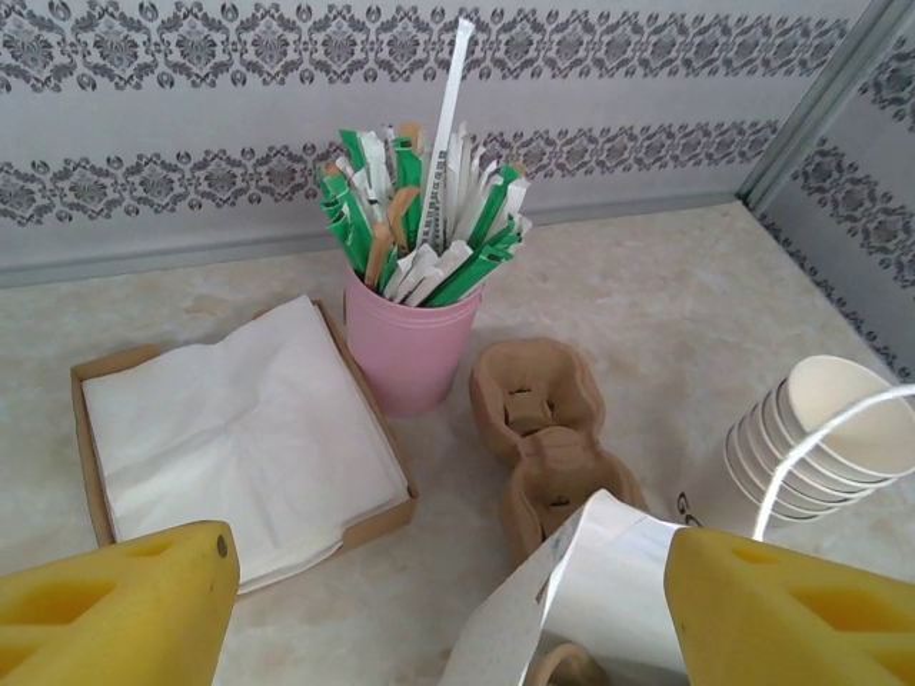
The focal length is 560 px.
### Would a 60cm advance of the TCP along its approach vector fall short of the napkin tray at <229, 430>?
no

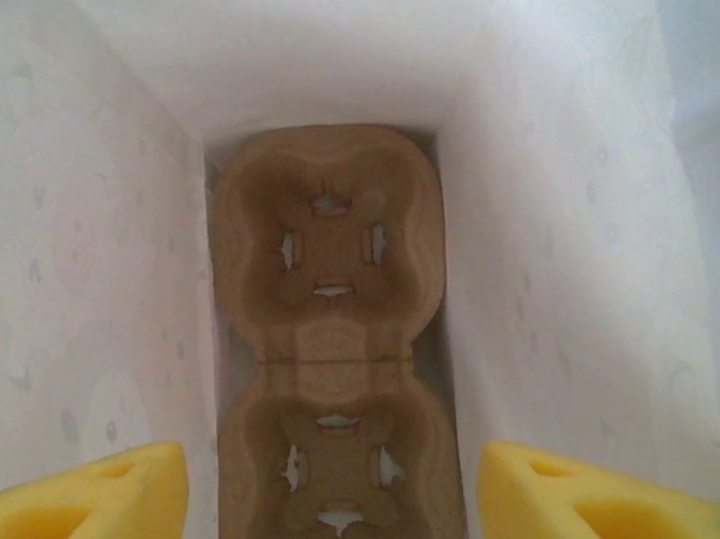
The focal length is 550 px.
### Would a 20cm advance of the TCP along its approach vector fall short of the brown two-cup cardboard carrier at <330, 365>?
no

